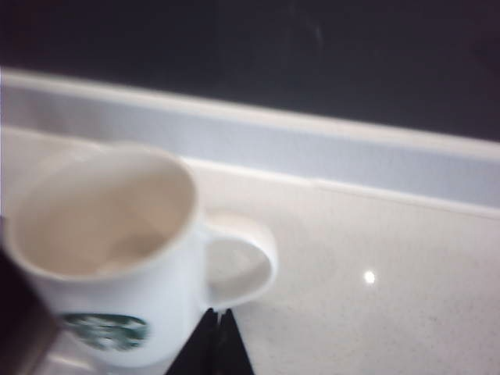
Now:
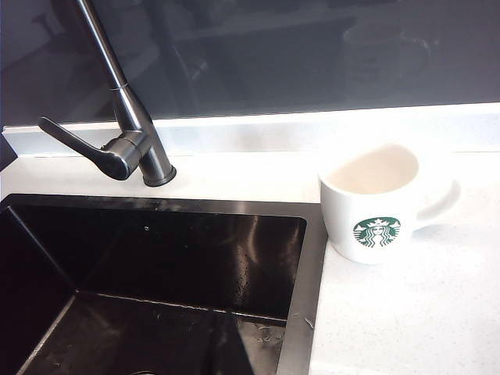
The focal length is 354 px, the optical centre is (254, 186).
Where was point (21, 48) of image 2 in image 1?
out of view
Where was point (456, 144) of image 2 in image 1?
[321, 174]
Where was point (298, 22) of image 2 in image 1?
out of view
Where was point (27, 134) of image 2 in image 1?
out of view
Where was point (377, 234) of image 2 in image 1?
[102, 337]
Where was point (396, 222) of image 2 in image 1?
[132, 321]
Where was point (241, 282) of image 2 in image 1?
hidden
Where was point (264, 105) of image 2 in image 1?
[69, 71]
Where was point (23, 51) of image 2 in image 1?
out of view
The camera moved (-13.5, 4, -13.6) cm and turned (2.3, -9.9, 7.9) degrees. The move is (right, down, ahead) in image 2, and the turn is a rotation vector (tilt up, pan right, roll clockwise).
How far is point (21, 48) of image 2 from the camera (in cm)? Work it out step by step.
Same point in image 1: out of view, so can't triangulate
Depth ≈ 51.7 cm
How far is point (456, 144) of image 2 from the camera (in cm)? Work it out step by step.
Same point in image 1: (321, 174)
Lens distortion: small
Without the rotation = (321, 174) rotated by (-2.3, 9.9, -7.9) degrees = (385, 174)
Shift in x = 385 - 456 = -71 px
Pixels from centre = 385 - 254 = 131 px
Depth = (focal length × move right - pixels from centre × move ahead) / shift = (354 × (-13.5) - 131 × (-13.6)) / (-71) = (-4779 - (-1781.6)) / (-71) = -2997.4 / (-71) = 42.2 cm
